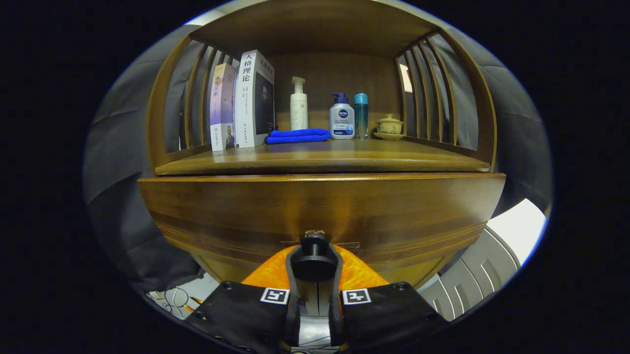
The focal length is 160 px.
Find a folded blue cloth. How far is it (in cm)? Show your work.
Position in the image: (298, 135)
Edges: (266, 137), (330, 134)
Size in the image = sqrt((330 - 266)^2 + (137 - 134)^2) = 64 px
Physical size ≈ 13.3 cm
Depth = focal length * physical size / size in the image = 160 * 13.3 / 64 = 33.2 cm
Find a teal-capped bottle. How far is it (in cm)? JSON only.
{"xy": [362, 115], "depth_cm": 36.1}
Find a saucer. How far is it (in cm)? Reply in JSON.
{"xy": [389, 137], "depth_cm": 37.8}
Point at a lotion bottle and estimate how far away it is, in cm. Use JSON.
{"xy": [341, 117], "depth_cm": 35.2}
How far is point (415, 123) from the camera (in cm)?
36.0
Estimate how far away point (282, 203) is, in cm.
13.7
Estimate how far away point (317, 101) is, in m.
0.434
